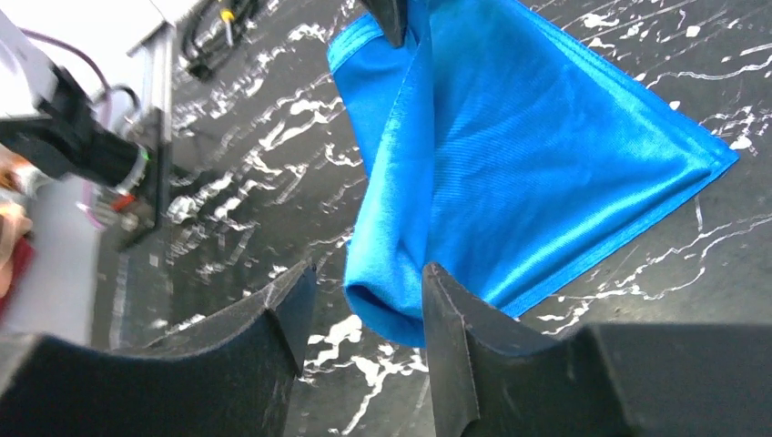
The lateral shift required before the jaws line up with the cloth at 532,158 is 3.8 inches to the right.
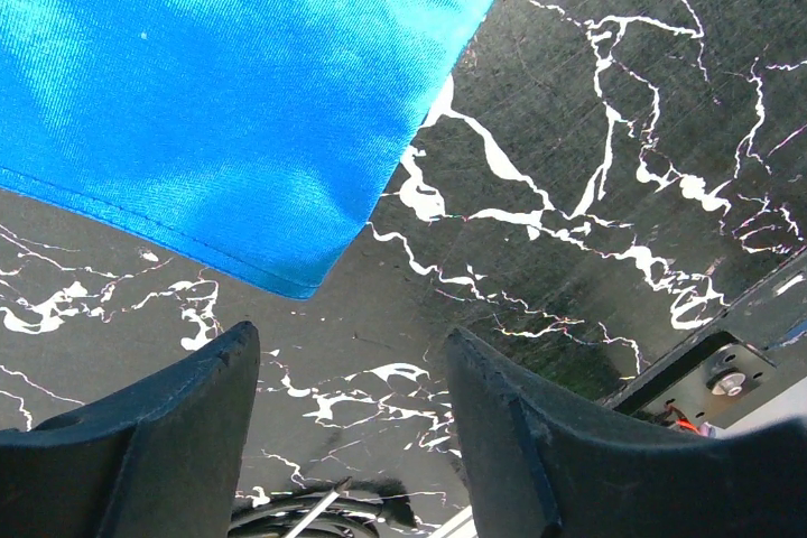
The lateral shift required before the jaws line up with the cloth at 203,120 is 1.5 inches to the left.
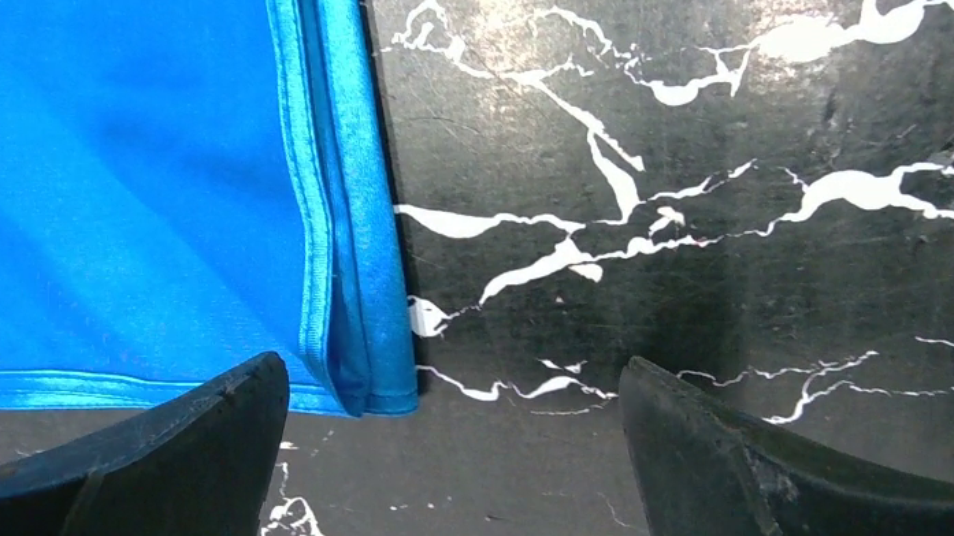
The lateral shift required before the jaws line up with the cloth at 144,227 is 3.5 inches to the left.
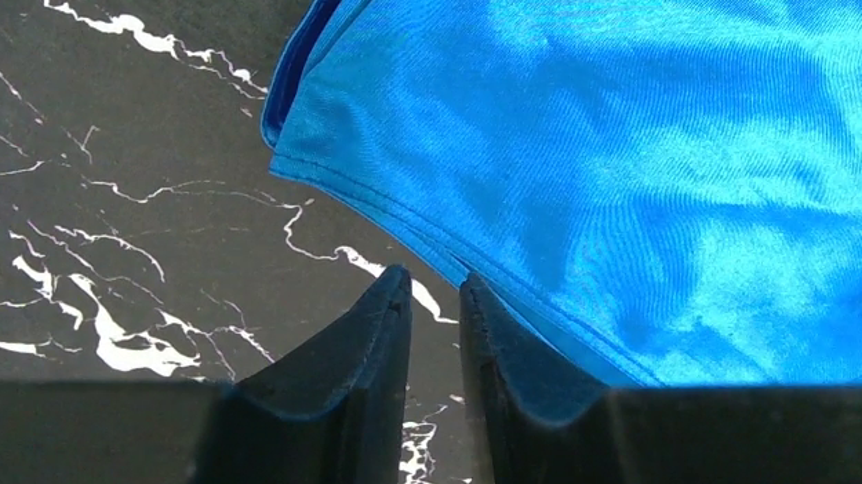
The lateral shift required before the jaws line up with the cloth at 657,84 is 2.7 inches to the right.
